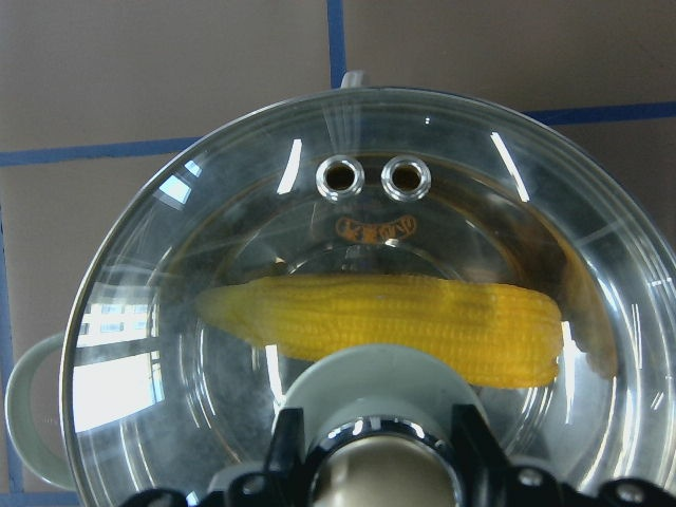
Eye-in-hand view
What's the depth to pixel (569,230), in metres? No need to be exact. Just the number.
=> 0.19
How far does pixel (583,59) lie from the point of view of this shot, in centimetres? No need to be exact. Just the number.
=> 31
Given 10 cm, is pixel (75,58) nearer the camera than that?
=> No.
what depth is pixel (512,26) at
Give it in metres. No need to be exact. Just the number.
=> 0.31
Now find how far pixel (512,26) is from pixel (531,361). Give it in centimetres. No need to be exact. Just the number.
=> 21
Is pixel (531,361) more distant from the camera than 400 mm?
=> No.
